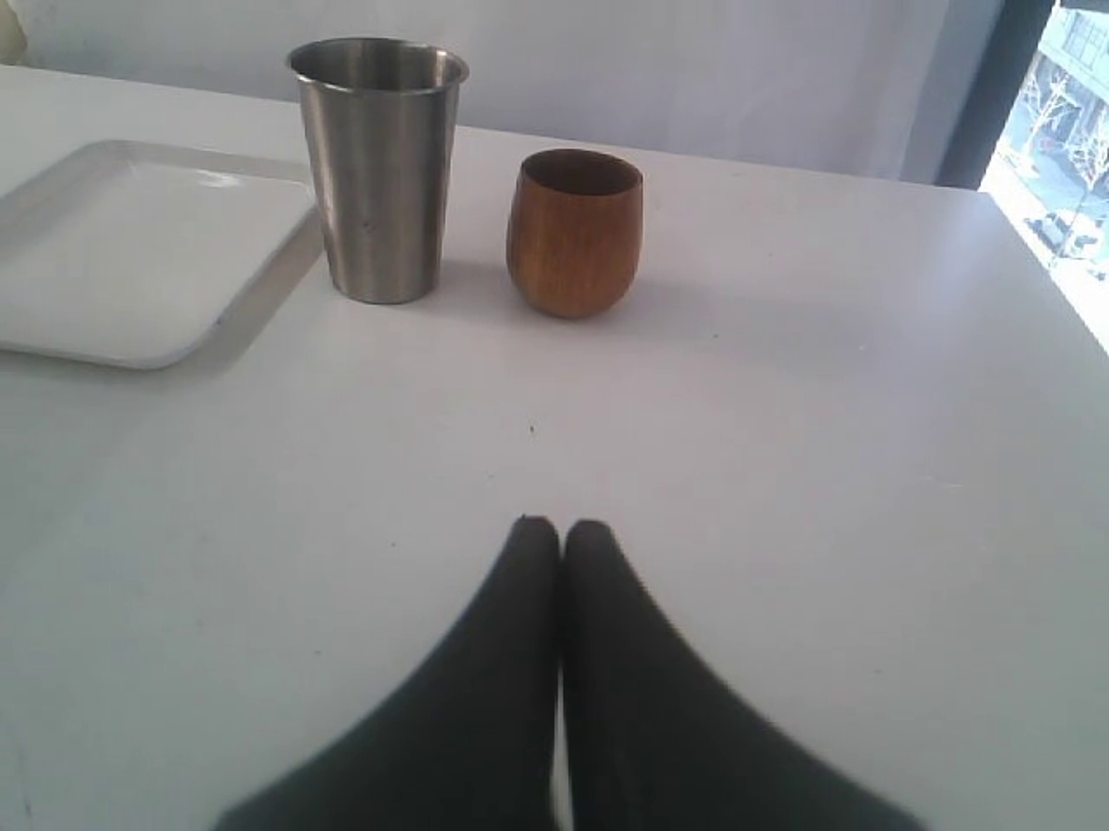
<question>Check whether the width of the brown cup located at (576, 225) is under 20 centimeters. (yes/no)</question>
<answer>Yes</answer>
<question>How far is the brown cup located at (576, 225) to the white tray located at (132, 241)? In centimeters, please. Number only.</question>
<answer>27.9</answer>
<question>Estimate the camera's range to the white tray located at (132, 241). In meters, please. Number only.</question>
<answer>0.525</answer>
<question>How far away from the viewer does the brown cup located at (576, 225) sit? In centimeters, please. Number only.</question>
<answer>44.7</answer>
